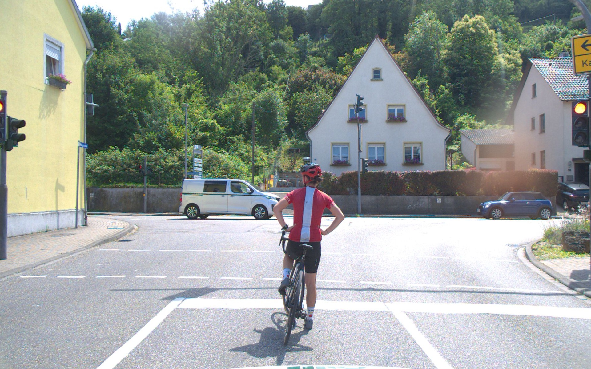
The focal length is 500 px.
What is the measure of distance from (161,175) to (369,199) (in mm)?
14055

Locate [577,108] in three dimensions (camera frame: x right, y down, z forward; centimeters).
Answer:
(1942, -489, 3484)

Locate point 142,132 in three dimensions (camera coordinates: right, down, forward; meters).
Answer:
(-11.90, -3.53, 37.57)

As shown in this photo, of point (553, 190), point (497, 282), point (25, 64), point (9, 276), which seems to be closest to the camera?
point (497, 282)

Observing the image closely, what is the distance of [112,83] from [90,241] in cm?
3107

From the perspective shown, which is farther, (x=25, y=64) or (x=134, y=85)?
(x=134, y=85)

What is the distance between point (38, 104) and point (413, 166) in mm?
26042

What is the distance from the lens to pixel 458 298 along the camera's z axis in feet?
22.1

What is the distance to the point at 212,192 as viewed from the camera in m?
23.6

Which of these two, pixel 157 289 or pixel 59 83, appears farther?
pixel 59 83

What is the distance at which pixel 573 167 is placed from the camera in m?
34.8

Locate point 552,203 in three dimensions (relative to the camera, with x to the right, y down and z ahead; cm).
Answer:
(1490, 123, 2930)

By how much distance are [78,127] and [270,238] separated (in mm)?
8207

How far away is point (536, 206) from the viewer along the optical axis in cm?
2570

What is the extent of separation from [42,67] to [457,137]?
52588mm

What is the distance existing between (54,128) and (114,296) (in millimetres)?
10661

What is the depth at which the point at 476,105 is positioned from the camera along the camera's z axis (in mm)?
73124

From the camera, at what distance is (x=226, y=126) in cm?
5302

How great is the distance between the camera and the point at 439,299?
6.73 m

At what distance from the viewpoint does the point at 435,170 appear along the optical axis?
98.0 ft

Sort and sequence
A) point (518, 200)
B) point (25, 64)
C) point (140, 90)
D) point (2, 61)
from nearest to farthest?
point (2, 61), point (25, 64), point (518, 200), point (140, 90)

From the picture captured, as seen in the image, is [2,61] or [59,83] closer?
[2,61]

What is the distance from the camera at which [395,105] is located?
117 feet
